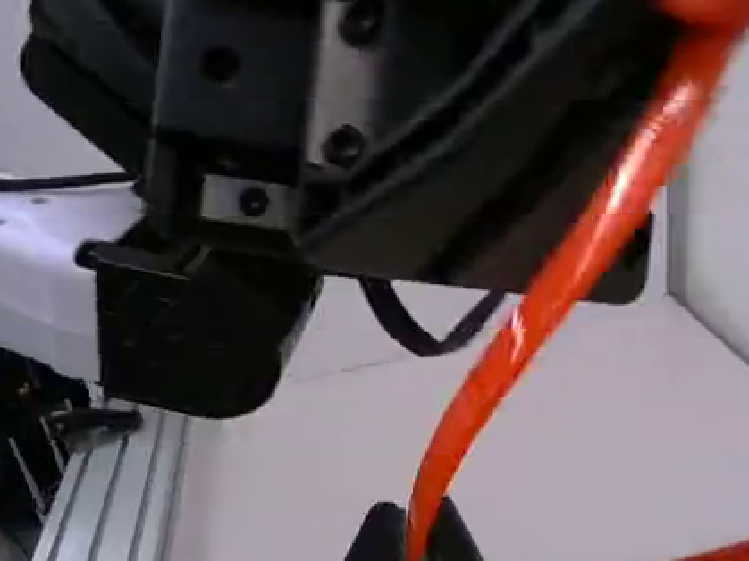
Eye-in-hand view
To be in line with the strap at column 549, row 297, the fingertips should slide 0.013 m right.
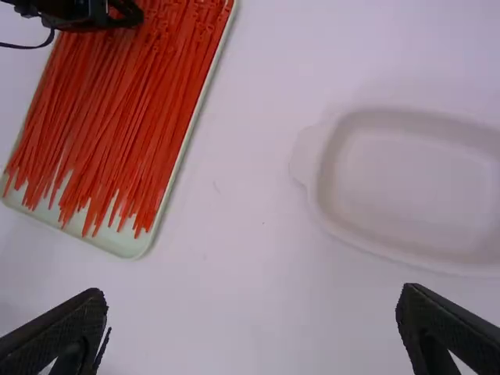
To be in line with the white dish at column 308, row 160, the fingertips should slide 0.056 m right.
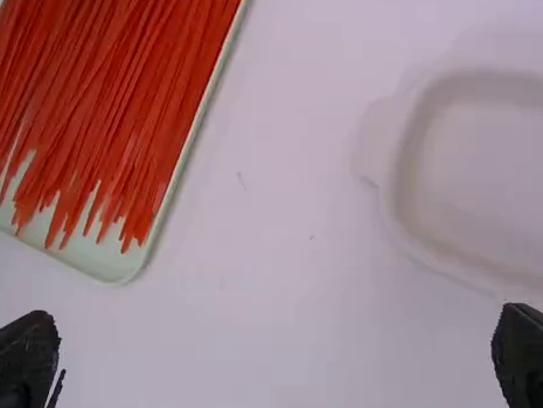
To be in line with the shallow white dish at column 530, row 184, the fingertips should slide 0.176 m right.
